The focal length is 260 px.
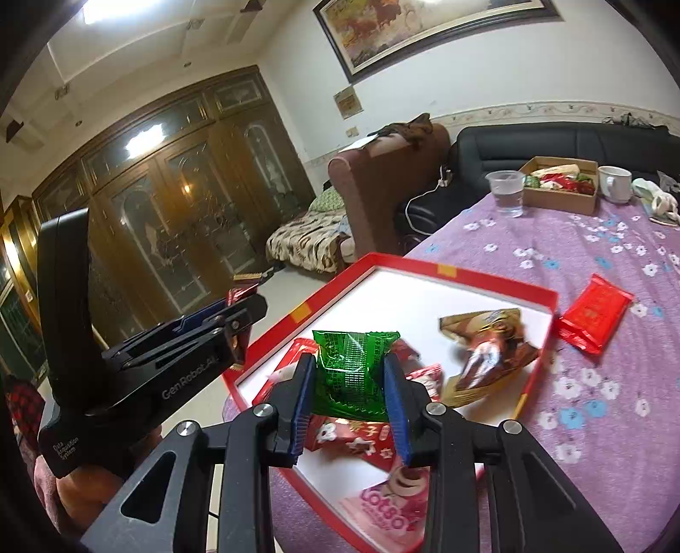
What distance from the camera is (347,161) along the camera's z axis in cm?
119.1

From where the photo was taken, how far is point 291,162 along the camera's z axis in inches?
120.70

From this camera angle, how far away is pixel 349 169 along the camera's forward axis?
121.2 cm

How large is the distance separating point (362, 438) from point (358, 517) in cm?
5.8

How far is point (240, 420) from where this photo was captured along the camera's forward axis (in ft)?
0.228

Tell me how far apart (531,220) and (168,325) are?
20.30 inches

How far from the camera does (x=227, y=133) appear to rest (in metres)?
2.464

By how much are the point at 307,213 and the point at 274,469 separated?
2930 mm

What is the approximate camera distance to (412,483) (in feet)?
0.393

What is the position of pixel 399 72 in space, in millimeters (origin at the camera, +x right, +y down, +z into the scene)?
(420, -1738, 1493)

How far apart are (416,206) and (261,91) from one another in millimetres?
2900

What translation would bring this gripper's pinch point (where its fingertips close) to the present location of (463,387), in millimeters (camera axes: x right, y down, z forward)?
(74, 25, 21)

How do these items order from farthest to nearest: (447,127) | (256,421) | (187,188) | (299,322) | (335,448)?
(187,188), (447,127), (299,322), (335,448), (256,421)

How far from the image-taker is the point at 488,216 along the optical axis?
16.06 inches

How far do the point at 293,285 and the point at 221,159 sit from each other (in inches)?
69.73

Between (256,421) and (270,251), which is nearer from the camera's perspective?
(256,421)

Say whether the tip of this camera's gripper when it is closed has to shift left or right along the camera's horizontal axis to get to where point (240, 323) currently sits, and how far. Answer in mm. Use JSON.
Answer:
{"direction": "left", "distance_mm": 70}

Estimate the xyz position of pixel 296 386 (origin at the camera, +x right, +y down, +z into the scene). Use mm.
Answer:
(-19, 35, 91)

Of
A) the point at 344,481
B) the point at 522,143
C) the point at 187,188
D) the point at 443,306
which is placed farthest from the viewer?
the point at 187,188

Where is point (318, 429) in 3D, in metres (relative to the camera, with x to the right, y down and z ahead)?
(-0.021, 0.102, 0.177)

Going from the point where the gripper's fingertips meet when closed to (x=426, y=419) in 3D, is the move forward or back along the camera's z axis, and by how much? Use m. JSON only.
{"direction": "back", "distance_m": 0.057}

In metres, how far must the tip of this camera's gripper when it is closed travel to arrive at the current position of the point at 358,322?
0.176

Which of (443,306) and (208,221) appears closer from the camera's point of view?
(443,306)

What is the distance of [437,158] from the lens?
4.871 ft

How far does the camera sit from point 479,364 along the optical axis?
15.2 cm

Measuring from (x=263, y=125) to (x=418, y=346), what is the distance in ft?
11.367

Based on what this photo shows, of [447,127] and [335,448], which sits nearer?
[335,448]
